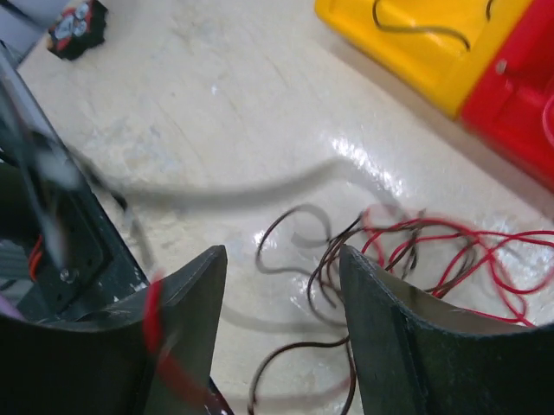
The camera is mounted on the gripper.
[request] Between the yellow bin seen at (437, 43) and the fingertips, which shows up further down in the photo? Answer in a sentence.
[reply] In the photo, the fingertips appear further down.
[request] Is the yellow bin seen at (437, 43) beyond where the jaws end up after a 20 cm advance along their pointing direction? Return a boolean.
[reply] false
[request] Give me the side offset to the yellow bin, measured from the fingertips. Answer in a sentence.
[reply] It comes to 7.8 cm right.
